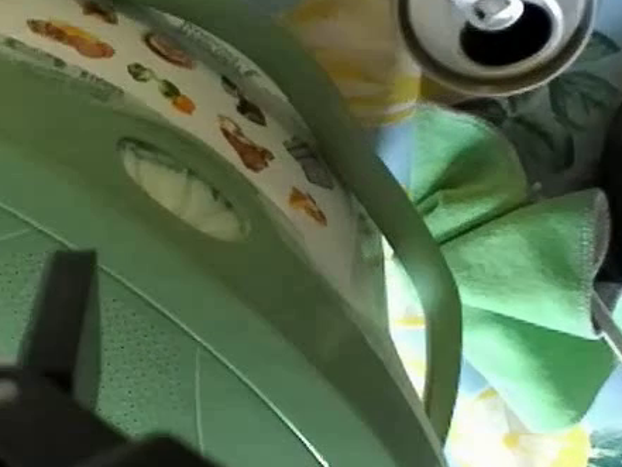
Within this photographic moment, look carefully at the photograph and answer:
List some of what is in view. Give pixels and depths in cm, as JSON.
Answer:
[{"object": "green cloth", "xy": [526, 284], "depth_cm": 44.5}, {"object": "green carry handle", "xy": [439, 298], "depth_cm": 39.1}]

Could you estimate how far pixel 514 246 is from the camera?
44.3 cm

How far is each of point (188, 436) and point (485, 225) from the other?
0.673ft

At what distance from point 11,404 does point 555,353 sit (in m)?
0.400

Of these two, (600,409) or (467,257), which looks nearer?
(467,257)

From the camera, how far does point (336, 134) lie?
1.250 feet

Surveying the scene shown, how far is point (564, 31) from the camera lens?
0.936ft

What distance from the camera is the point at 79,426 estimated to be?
0.355 feet

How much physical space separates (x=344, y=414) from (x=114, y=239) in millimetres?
80

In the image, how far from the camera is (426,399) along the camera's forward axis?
382mm

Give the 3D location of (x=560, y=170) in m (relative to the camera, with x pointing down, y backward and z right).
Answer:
(-0.028, -0.466, 0.107)

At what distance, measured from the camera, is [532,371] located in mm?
492

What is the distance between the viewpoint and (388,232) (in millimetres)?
391

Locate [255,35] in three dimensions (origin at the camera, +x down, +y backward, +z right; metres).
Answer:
(-0.070, -0.365, -0.020)

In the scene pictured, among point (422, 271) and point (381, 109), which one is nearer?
point (422, 271)

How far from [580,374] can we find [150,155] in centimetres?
28.0

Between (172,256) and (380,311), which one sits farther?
(380,311)

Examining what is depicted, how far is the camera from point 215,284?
27.7 cm
